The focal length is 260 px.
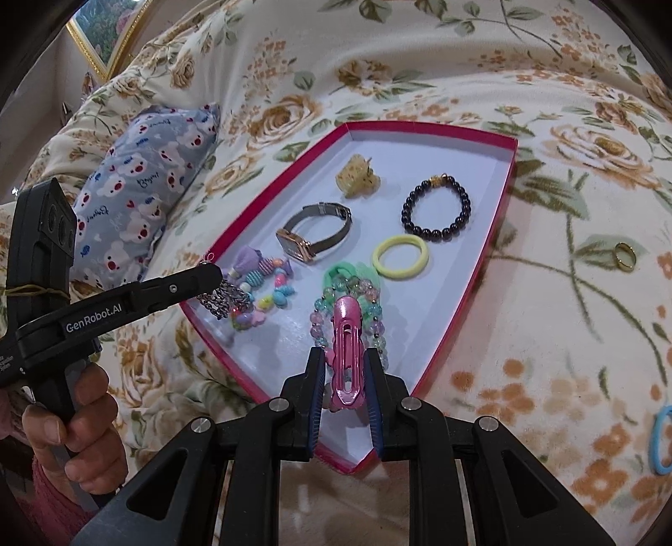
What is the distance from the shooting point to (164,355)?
24.7cm

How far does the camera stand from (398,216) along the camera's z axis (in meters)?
0.200

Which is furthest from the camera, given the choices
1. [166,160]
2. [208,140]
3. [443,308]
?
[208,140]

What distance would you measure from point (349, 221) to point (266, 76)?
1.536 feet

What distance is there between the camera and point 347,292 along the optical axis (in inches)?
6.24

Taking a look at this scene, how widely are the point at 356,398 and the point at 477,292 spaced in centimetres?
9.5

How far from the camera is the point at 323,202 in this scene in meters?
0.225

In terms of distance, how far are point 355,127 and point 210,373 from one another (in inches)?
12.65

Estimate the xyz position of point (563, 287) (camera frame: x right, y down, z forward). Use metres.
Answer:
(0.137, 0.000, 0.116)

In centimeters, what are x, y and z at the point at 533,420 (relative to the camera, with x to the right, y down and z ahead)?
(9.4, 6.5, 8.8)

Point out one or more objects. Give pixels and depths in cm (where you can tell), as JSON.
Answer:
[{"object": "watch", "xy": [313, 233], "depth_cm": 22.3}, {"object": "silver chain", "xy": [225, 300]}, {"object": "red-rimmed white tray", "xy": [500, 198]}, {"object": "gold ring", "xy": [625, 257]}, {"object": "blue bear-print pillow", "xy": [143, 185], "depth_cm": 41.6}, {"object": "black bead bracelet", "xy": [437, 208]}]

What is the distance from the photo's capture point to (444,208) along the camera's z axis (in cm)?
18.7

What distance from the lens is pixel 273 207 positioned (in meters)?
0.259

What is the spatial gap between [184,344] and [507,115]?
1.484 ft

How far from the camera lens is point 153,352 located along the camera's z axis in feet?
0.842

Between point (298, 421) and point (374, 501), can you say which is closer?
point (298, 421)

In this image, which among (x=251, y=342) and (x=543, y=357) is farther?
(x=251, y=342)

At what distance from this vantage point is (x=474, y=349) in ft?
0.408
